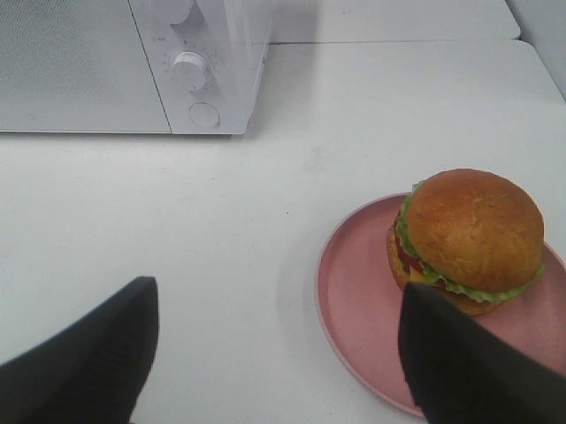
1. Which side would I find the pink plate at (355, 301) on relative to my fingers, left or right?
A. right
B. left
A
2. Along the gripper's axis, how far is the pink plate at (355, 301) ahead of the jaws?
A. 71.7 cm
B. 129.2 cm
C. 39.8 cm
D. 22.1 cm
D
